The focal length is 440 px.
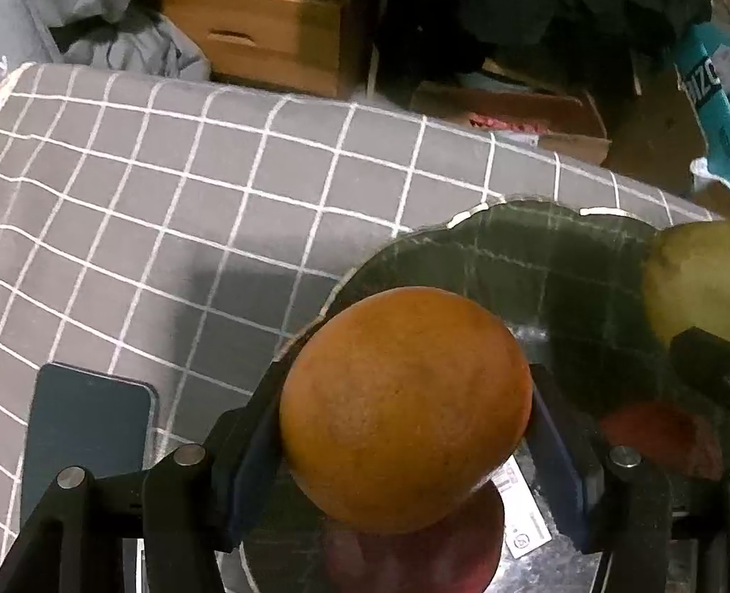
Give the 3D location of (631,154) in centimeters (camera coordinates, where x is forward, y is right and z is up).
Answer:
(47.8, 35.7, 18.7)

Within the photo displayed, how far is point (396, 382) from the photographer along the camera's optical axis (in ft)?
0.27

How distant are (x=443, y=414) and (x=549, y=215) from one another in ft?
0.40

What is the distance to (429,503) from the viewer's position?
3.31 inches

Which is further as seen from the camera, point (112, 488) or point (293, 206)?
point (293, 206)

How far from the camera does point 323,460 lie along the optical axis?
0.275 feet

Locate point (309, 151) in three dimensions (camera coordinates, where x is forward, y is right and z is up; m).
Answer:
(0.217, -0.030, 0.075)

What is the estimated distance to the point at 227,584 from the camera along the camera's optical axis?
0.516 ft

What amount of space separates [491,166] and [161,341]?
19.4cm

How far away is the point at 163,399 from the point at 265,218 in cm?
10.4

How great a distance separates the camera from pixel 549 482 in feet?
0.26

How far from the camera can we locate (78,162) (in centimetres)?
21.6

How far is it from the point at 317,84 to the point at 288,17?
13.1cm

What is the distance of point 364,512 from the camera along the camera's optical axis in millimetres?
84

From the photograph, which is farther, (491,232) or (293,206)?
(293,206)

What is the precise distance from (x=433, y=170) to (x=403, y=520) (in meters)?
0.18

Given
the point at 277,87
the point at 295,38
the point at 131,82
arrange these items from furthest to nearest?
the point at 277,87 > the point at 295,38 > the point at 131,82

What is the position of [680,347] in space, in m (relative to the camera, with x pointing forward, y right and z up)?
(0.113, 0.101, -0.019)

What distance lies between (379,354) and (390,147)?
0.16 meters

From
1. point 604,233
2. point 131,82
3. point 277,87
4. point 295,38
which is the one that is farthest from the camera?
point 277,87

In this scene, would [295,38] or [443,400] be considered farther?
[295,38]

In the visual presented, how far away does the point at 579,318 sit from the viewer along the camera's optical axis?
19.1 centimetres

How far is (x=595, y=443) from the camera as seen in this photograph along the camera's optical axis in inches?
2.96
